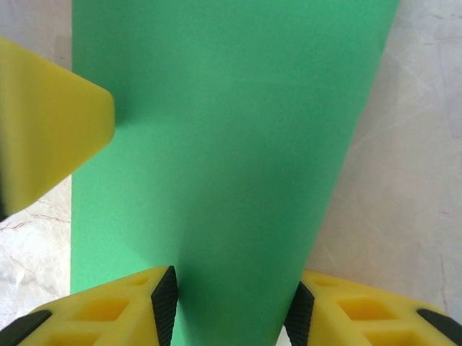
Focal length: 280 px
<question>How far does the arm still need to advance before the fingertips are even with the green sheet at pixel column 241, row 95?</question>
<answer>About 1.2 cm.</answer>
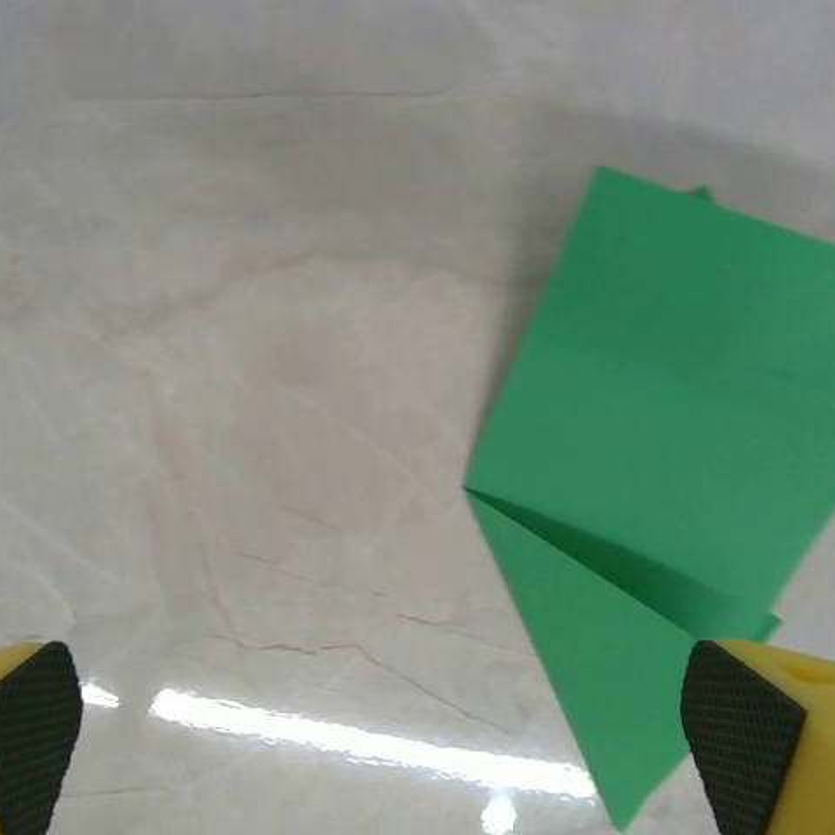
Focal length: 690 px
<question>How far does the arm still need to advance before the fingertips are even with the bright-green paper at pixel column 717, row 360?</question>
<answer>About 10.2 cm.</answer>
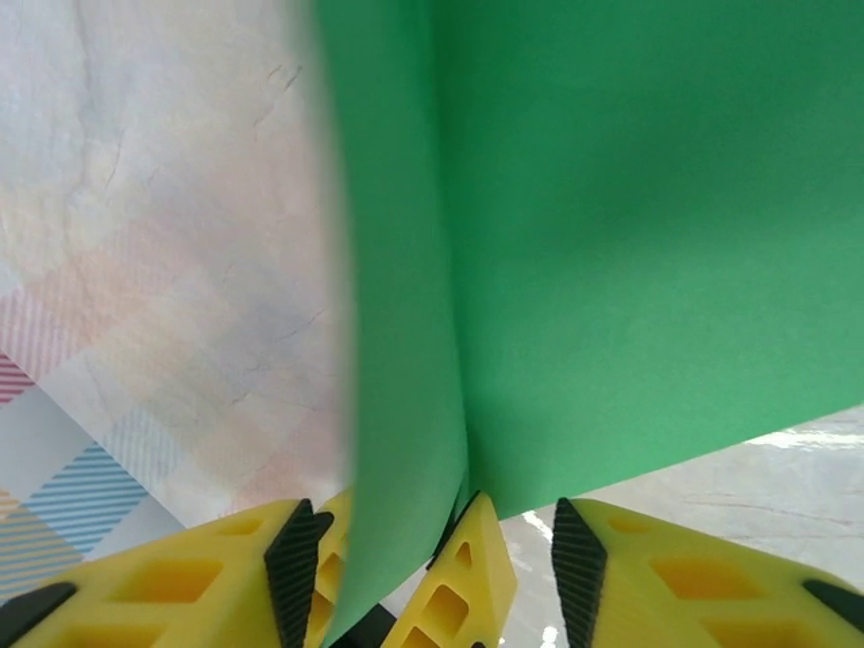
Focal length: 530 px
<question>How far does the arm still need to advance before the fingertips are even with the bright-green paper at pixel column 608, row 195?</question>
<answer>About 4.3 cm.</answer>
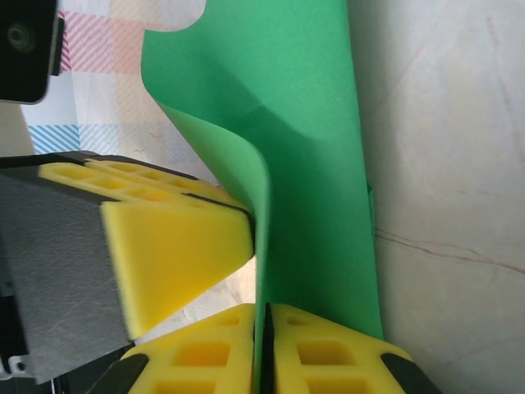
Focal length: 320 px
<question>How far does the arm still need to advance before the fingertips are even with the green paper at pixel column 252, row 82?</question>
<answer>About 2.8 cm.</answer>
